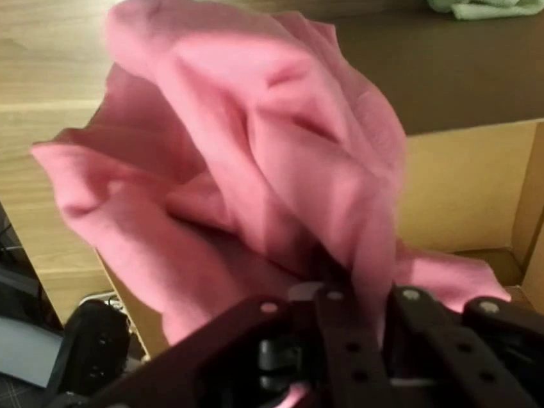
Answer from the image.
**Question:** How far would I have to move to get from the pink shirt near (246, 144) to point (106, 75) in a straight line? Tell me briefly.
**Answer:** Looks like 0.470 metres.

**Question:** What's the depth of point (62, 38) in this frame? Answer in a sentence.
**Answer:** The camera is 0.526 metres from point (62, 38).

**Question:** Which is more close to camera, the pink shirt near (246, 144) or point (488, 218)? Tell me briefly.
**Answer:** The pink shirt near (246, 144), it seems.

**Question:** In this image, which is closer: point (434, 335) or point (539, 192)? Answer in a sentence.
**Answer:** Pretty sure it's point (434, 335).

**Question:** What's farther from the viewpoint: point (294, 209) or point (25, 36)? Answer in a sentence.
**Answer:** It would be point (25, 36).

